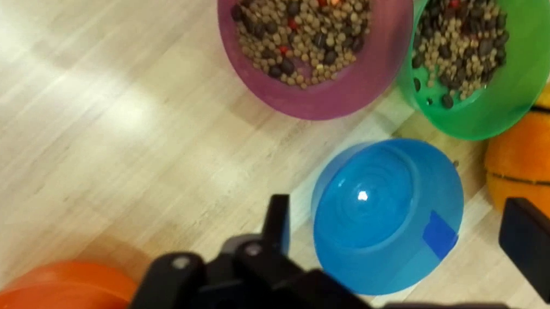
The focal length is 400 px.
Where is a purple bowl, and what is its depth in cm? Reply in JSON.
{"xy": [324, 100], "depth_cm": 27.8}
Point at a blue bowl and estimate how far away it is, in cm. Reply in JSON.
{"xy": [378, 266], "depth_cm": 32.3}
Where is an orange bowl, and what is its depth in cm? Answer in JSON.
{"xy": [42, 298], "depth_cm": 26.3}
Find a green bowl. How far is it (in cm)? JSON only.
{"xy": [527, 64], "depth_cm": 29.7}
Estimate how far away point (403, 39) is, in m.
0.275
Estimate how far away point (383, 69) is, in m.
0.273
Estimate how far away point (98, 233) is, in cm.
26.8
